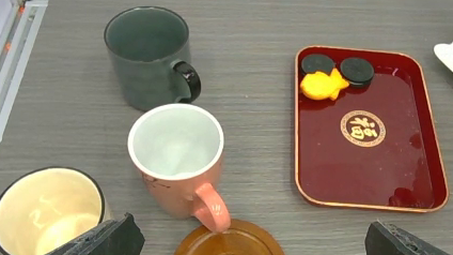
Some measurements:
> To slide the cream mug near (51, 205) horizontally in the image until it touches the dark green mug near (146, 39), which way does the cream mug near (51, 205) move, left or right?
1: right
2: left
1
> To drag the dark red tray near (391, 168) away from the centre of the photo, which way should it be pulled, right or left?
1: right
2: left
1
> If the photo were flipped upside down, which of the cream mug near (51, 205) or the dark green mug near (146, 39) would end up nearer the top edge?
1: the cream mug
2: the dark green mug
1
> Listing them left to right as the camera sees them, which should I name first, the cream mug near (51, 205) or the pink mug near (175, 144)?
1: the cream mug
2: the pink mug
1
